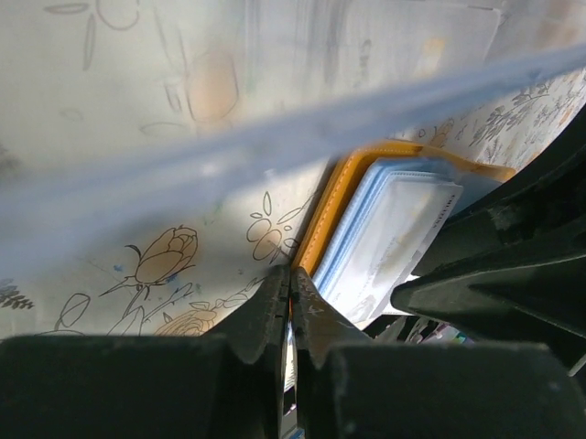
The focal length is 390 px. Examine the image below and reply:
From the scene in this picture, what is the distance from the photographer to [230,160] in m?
0.10

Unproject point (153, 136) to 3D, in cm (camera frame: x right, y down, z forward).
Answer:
(-2.9, -1.7, 8.2)

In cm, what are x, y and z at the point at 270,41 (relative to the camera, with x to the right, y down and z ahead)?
(-0.5, -4.0, 8.9)

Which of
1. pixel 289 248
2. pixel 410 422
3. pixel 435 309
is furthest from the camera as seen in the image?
pixel 435 309

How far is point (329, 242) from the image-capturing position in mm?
156

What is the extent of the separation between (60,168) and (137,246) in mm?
29

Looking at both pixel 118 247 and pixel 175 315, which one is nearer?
pixel 118 247

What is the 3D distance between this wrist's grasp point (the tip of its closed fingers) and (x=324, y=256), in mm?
17

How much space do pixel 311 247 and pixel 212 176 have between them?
0.06 meters

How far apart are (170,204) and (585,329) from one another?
0.16 metres

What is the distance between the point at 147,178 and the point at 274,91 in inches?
1.48

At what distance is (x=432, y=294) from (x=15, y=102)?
0.16 metres

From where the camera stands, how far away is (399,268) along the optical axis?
7.78 inches

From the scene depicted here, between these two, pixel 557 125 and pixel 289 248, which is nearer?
pixel 289 248

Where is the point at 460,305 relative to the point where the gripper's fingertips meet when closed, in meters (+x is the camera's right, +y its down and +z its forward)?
(0.077, 0.018, 0.025)

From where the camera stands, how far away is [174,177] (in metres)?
0.09

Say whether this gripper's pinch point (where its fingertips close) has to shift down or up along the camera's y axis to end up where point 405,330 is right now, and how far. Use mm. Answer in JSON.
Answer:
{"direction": "down", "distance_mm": 84}

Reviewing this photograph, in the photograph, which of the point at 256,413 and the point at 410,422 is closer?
the point at 410,422

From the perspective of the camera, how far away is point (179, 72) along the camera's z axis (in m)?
0.08

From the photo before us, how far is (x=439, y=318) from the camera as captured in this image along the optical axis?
180mm

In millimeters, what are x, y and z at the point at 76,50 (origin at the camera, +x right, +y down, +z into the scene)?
(-35, -28, 64)

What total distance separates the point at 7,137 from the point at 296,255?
4.09 inches

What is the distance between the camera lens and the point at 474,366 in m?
0.03

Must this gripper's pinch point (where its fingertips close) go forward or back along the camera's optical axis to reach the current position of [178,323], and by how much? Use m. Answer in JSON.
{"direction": "back", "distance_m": 0.024}

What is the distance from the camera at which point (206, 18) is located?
7.6cm

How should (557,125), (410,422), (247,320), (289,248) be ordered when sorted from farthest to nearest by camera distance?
(557,125) > (289,248) > (247,320) > (410,422)

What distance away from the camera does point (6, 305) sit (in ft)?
0.26
